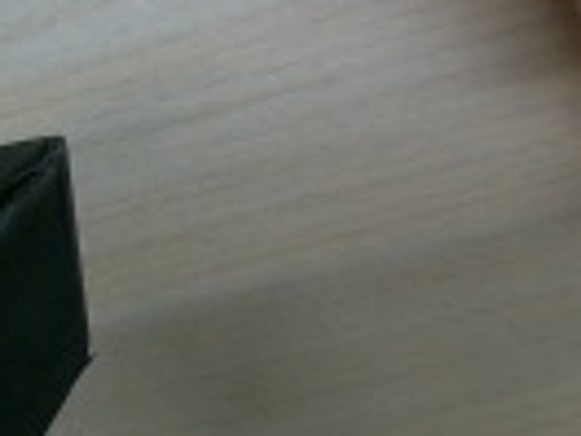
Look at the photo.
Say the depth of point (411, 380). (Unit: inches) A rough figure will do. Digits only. 5
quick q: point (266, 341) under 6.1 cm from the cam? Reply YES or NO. NO
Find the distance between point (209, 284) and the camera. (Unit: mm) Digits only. 131
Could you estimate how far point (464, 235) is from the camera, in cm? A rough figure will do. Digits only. 13
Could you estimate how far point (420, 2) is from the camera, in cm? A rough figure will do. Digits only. 13
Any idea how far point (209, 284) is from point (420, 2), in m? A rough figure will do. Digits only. 0.05
